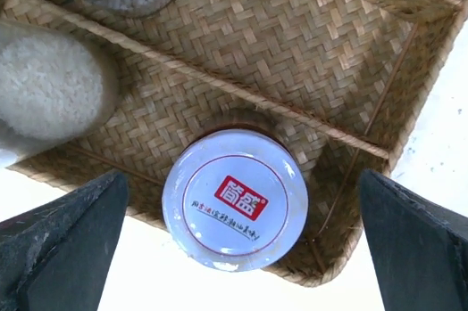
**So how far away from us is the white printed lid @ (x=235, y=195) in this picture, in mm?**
About 161 millimetres from the camera.

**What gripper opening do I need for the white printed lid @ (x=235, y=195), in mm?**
61 millimetres or so.

